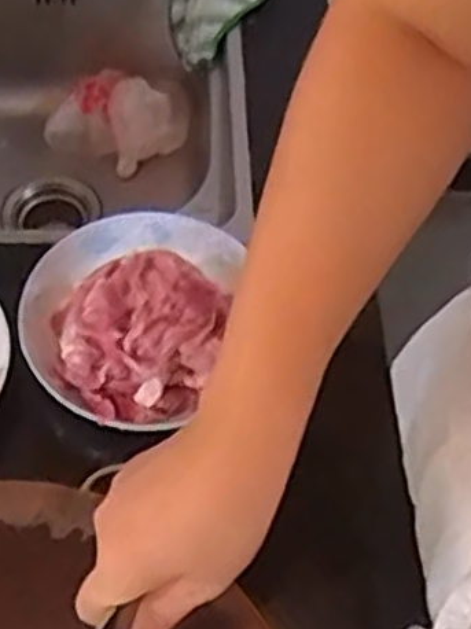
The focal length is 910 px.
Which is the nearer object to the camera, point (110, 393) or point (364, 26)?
point (364, 26)

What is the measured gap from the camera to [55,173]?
989 mm

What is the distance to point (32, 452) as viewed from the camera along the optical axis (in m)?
0.683

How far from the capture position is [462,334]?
1.764 feet

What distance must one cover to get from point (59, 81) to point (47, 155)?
0.302ft

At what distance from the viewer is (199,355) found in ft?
1.990

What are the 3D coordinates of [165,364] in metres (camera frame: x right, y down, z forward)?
(-0.046, 0.032, 0.597)

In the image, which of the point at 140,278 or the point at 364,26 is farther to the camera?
the point at 140,278

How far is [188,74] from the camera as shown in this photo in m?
0.948

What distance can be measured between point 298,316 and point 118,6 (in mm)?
637

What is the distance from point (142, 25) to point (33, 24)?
11.9cm

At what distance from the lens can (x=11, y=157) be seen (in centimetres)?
98.6

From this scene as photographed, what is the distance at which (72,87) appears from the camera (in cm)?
100.7

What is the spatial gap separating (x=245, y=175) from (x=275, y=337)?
359 mm

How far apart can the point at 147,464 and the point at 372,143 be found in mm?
183

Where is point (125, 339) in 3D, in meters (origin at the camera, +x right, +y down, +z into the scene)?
(-0.072, 0.016, 0.592)

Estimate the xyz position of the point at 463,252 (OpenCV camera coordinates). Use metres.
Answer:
(0.144, -0.041, 0.608)

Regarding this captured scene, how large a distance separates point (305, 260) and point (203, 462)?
10.2 centimetres

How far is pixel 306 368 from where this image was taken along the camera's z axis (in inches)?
16.68

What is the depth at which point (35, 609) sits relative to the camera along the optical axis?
0.509 metres
